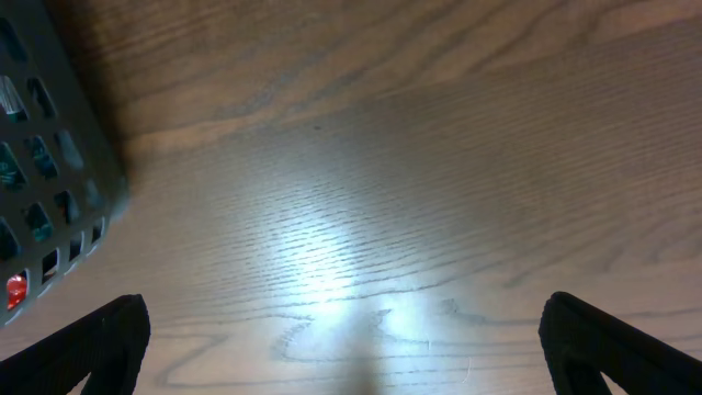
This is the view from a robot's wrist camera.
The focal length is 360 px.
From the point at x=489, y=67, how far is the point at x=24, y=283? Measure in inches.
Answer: I'd say 12.3 in.
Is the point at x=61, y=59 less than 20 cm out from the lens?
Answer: nope
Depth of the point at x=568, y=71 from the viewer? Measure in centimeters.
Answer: About 24.1 cm from the camera.
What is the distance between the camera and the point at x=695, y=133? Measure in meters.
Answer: 0.247 m or so.
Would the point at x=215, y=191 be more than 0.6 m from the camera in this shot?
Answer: nope
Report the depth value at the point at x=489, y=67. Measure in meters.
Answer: 0.244 m.
